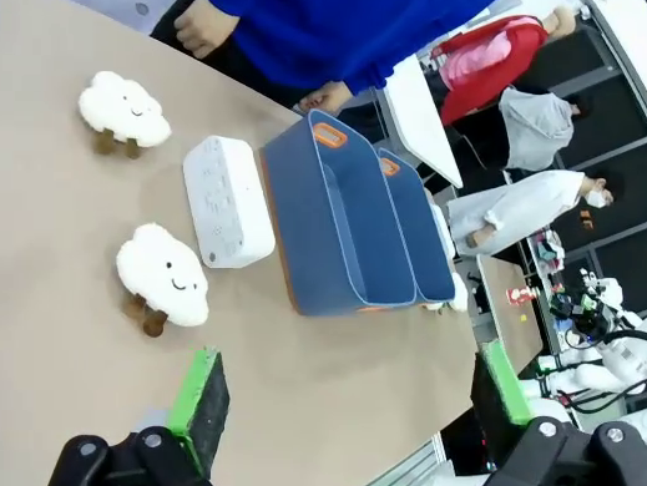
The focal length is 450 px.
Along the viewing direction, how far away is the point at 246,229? around 0.439 metres
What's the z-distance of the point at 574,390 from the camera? around 1.775 metres
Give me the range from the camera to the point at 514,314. around 2.250 metres
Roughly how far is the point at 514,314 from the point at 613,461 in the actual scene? around 2.395 metres
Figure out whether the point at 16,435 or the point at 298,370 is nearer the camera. the point at 16,435
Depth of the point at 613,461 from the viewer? around 0.078 metres
